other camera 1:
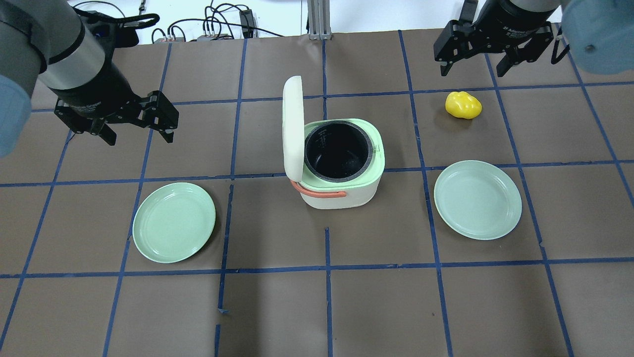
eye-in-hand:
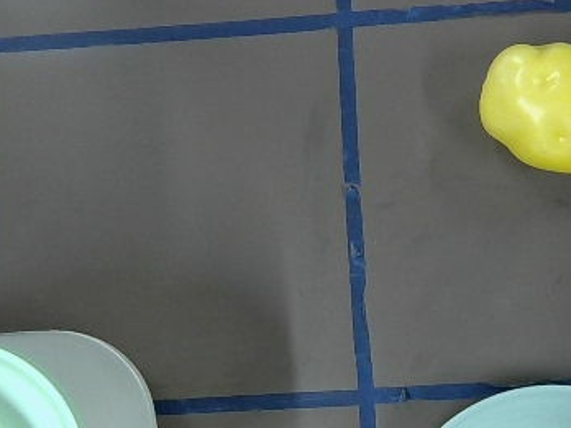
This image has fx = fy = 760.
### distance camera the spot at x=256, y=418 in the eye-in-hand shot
47.5 centimetres

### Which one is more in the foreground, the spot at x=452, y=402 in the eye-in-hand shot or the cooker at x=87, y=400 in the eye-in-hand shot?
the cooker at x=87, y=400 in the eye-in-hand shot

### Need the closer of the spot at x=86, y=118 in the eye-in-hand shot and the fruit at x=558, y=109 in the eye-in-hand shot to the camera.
the fruit at x=558, y=109 in the eye-in-hand shot

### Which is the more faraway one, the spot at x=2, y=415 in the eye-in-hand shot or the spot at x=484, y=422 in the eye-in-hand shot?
the spot at x=484, y=422 in the eye-in-hand shot

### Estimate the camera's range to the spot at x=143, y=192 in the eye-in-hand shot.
49.5 centimetres

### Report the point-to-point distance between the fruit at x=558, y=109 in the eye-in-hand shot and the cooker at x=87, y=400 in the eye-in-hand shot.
29.5 centimetres

